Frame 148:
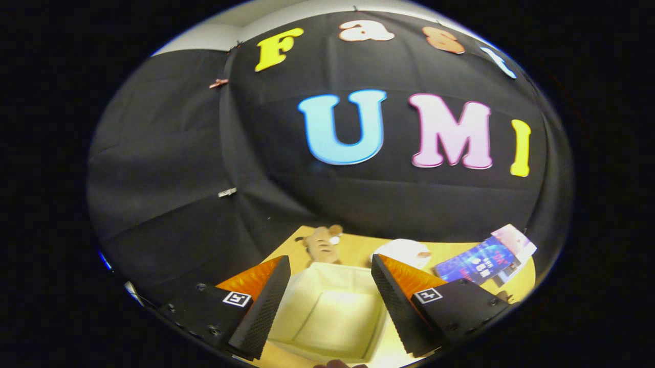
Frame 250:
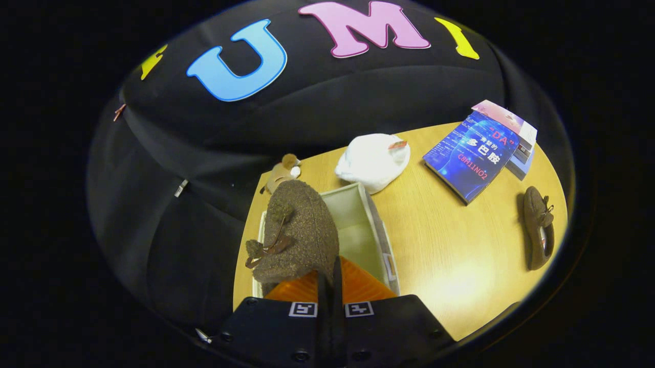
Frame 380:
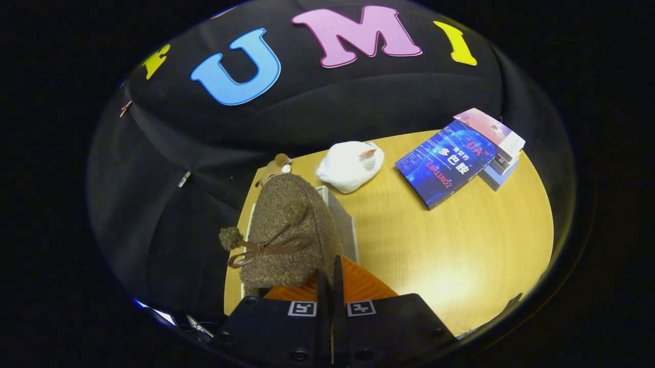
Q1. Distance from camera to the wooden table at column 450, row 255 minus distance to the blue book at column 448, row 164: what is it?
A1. -6.7 centimeters.

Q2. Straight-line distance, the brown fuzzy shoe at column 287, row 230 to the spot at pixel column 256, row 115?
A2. 61.1 centimeters.

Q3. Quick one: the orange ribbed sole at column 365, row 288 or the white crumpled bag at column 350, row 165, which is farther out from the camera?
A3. The white crumpled bag.

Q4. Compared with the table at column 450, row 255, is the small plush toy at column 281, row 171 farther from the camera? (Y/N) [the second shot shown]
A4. Y.

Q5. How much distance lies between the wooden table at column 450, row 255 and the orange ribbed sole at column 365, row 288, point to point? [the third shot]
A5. 32.1 centimeters.

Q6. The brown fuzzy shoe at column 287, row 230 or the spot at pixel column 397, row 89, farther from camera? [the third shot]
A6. The spot at pixel column 397, row 89.

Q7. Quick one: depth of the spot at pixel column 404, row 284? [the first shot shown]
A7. 8.7 centimeters.

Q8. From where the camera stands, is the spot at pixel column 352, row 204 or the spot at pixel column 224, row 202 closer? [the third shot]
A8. The spot at pixel column 352, row 204.

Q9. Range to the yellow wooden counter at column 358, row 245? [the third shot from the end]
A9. 63.7 centimeters.

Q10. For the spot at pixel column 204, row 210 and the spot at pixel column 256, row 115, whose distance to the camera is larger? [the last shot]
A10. The spot at pixel column 204, row 210.

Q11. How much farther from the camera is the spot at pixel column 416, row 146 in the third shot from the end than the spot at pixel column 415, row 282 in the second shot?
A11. 28.7 centimeters.

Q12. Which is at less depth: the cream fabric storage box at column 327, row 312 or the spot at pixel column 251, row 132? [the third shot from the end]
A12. The cream fabric storage box at column 327, row 312.

